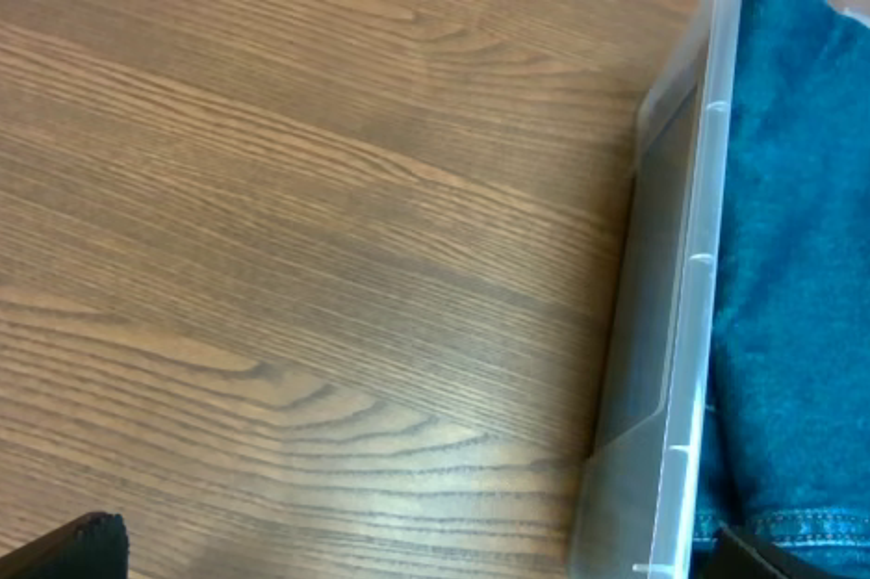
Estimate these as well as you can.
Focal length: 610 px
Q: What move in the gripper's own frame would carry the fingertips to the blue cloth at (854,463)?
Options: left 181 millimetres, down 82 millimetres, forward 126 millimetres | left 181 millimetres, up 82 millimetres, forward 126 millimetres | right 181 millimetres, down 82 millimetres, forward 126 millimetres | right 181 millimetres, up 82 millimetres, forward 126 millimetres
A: right 181 millimetres, down 82 millimetres, forward 126 millimetres
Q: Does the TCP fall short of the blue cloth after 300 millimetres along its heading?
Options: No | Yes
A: No
